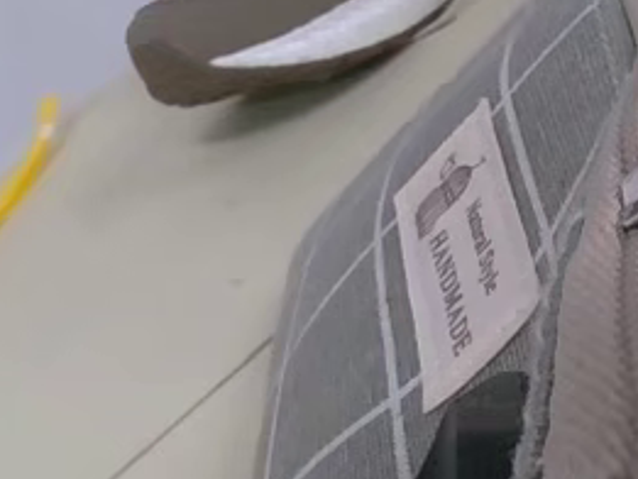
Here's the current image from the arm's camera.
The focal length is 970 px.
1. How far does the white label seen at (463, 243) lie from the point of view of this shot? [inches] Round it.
6 inches.
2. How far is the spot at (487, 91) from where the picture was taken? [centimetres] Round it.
16 centimetres.
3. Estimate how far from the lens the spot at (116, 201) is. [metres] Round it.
0.43 metres.
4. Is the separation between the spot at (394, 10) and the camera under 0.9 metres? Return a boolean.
True
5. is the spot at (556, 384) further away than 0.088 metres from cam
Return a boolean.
False
